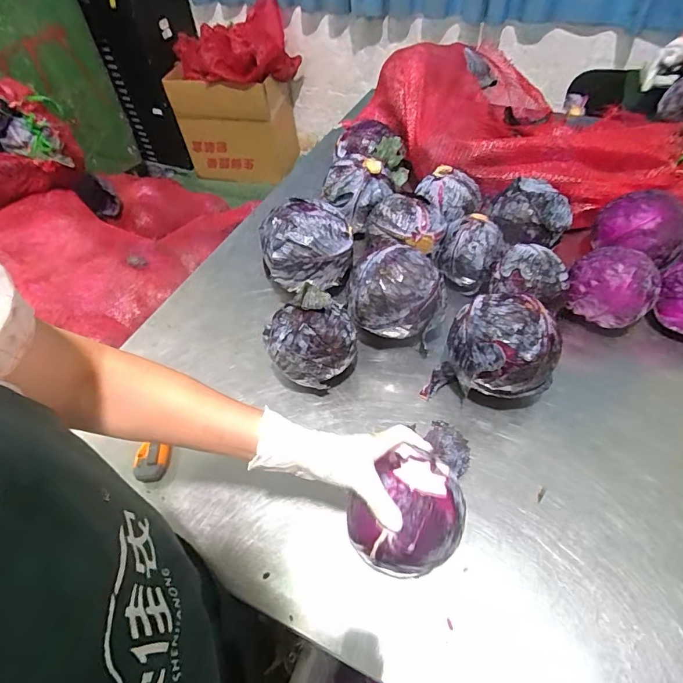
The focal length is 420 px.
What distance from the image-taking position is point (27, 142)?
959 mm

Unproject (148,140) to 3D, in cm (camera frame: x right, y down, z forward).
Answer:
(-104.8, -109.2, 229.1)

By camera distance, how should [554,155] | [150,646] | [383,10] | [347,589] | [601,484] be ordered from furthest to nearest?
1. [383,10]
2. [554,155]
3. [601,484]
4. [347,589]
5. [150,646]

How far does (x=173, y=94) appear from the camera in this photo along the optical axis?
2043 mm

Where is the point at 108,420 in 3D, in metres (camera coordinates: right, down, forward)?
(-0.201, 0.068, 0.365)

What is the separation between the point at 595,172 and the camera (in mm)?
769

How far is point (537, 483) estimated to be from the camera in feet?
1.693

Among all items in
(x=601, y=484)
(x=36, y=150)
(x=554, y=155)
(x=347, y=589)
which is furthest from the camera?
(x=36, y=150)

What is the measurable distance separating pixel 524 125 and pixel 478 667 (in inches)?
42.73

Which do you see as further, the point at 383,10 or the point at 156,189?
the point at 383,10

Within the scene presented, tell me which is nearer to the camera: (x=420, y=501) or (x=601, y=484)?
(x=420, y=501)

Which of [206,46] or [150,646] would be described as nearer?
[150,646]

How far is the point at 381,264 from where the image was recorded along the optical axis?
0.583 meters

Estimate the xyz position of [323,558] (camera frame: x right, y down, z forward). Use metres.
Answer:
(-0.021, 0.246, 0.479)

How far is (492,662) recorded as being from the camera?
0.405 m

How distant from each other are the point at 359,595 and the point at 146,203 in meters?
1.282

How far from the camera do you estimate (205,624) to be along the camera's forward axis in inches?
13.14

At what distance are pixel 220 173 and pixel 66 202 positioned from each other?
1.373 meters

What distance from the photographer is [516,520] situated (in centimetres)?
49.0

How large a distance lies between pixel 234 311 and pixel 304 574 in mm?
427

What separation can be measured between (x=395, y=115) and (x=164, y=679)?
3.196 feet

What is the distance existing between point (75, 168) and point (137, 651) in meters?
1.139

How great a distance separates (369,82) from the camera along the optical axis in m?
2.100
